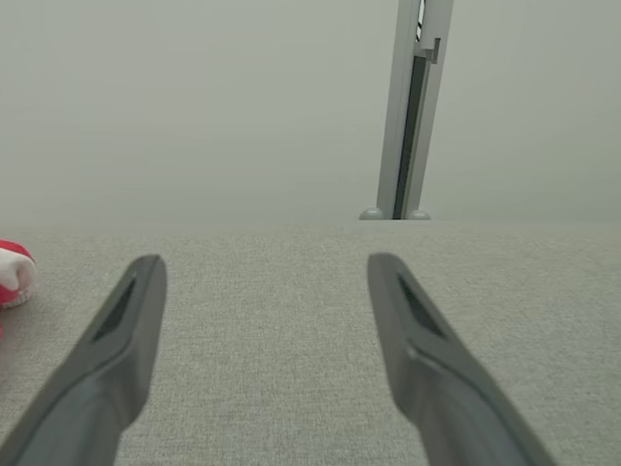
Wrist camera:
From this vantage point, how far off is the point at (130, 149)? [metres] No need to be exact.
0.76 m
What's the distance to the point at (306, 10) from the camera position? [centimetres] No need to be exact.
70 cm
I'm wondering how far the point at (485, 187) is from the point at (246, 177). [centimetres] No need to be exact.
38 cm
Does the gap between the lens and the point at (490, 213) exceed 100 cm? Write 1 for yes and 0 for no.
0
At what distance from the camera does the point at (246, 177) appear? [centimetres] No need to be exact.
80 cm
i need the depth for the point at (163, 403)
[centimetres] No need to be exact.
26 cm
